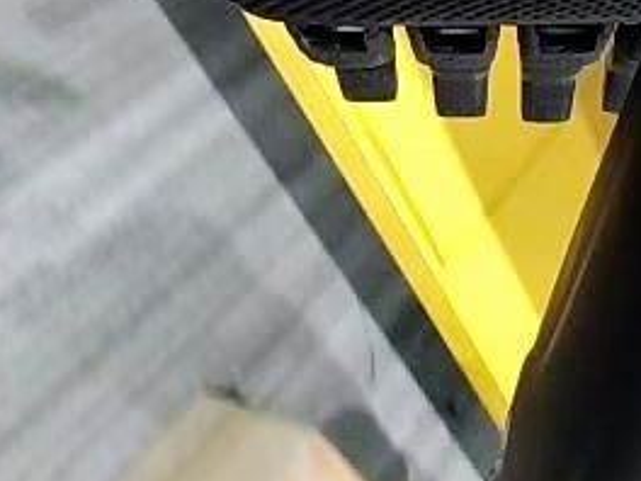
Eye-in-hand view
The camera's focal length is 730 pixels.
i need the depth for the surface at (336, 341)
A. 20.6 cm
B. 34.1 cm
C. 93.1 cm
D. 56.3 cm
C
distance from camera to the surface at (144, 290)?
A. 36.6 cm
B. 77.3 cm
B
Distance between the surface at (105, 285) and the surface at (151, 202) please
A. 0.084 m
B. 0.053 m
A
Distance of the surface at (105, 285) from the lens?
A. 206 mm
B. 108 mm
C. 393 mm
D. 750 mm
D
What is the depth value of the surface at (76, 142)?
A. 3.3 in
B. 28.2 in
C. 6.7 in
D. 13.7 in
B
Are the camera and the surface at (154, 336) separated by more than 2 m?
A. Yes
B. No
B
